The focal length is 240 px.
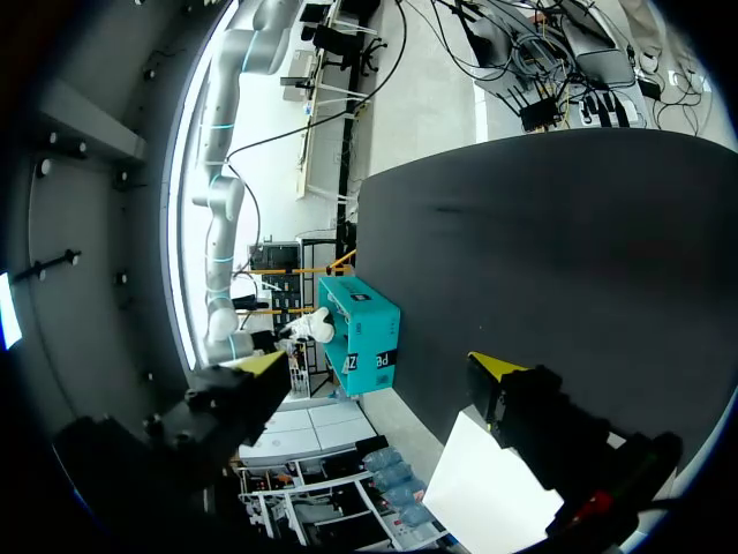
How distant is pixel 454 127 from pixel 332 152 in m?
2.414

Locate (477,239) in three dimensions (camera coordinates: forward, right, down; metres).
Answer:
(0.424, 0.187, -0.055)

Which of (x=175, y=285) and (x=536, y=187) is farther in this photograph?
(x=175, y=285)

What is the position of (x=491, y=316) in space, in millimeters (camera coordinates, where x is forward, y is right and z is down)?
(397, 205, 86)

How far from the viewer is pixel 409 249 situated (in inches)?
25.15

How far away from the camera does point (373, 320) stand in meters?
0.653

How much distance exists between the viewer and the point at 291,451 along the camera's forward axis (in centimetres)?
224.2

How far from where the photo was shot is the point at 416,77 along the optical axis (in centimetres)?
174.0

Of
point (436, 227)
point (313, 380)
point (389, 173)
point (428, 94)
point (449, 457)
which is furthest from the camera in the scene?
point (313, 380)

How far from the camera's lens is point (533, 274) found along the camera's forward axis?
0.318 meters

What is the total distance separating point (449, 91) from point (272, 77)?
2.945m

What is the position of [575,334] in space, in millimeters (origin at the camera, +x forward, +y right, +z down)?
(245, 276, 91)

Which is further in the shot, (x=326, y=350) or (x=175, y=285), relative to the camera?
(x=175, y=285)

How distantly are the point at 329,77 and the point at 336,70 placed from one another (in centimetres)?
20.2

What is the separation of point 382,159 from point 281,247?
1.603 metres

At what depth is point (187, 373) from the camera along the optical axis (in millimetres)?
2508

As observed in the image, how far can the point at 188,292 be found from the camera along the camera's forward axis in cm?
271.1

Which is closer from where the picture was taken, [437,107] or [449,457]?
[449,457]

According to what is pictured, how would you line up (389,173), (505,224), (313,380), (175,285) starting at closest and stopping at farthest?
(505,224) → (389,173) → (175,285) → (313,380)

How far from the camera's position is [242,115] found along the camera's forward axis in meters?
2.595

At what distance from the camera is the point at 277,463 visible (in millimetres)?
2129

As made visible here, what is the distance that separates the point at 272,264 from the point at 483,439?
9.846ft

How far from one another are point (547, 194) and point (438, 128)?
1.644m
